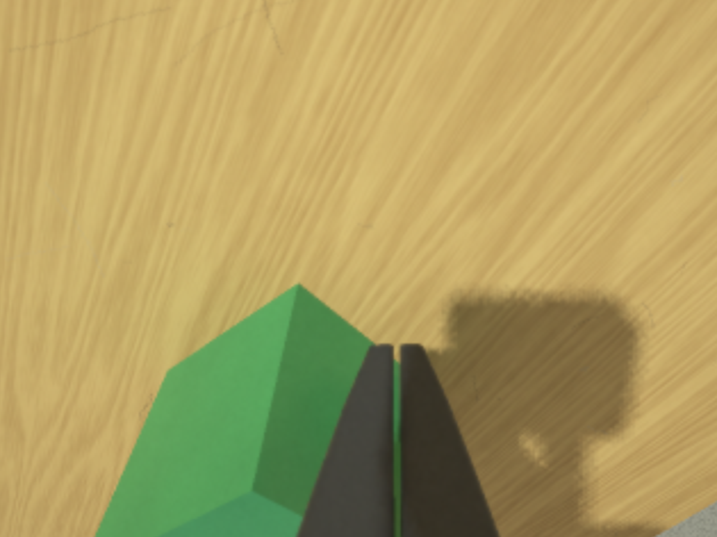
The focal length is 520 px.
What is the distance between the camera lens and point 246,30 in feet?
0.303

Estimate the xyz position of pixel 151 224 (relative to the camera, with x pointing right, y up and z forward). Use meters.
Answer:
(-0.047, 0.011, 0.123)

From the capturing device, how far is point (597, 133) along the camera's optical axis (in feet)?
0.330

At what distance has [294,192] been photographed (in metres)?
0.115

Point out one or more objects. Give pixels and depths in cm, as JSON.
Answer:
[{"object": "block", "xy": [235, 465], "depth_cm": 10.2}]

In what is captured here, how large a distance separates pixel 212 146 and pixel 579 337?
0.106 metres

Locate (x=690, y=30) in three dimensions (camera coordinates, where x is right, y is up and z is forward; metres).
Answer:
(0.061, 0.044, 0.086)

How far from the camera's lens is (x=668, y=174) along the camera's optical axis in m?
0.106

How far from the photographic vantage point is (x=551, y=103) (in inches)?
3.82

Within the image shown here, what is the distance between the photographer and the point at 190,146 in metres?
0.109

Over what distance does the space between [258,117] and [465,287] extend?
6.5cm

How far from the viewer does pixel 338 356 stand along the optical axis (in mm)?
130

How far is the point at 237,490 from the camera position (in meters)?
0.096
